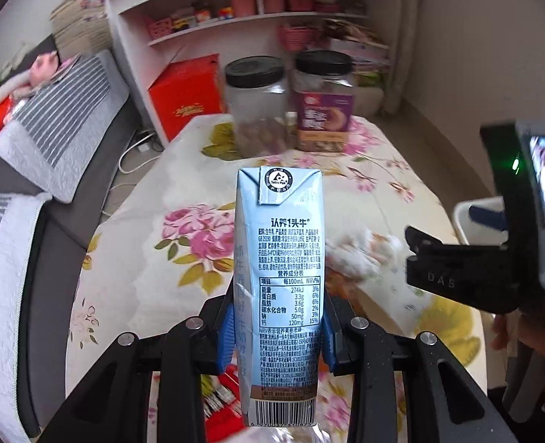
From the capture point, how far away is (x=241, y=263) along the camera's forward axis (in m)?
0.083

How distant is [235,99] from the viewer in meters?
0.304

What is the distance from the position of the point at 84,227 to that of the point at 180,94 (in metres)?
0.580

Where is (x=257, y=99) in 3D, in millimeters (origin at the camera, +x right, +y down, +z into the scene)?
(-23, -176, 304)

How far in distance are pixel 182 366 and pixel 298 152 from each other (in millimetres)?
384

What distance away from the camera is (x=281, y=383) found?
0.074 metres

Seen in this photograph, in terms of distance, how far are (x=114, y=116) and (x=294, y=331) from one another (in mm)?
1056

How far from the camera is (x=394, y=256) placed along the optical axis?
24.7cm

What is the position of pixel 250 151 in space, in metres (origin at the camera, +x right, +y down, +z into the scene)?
(-0.038, -0.121, 0.390)

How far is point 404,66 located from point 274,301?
1.006 meters

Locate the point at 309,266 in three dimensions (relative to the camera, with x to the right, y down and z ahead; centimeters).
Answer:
(1.3, 1.6, 8.3)

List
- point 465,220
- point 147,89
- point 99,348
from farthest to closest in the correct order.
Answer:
1. point 147,89
2. point 465,220
3. point 99,348

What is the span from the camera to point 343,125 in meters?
0.341

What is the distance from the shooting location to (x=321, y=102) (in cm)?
31.2

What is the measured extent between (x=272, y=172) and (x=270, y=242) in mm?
26

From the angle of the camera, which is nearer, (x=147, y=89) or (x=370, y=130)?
(x=370, y=130)

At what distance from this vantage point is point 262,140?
0.376 meters

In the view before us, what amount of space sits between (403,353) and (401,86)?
1025mm

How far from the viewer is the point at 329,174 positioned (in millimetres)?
356

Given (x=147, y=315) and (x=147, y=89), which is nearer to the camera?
(x=147, y=315)

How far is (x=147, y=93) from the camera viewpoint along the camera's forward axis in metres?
0.678

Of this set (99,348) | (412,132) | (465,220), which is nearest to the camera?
(99,348)

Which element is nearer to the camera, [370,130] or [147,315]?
[147,315]
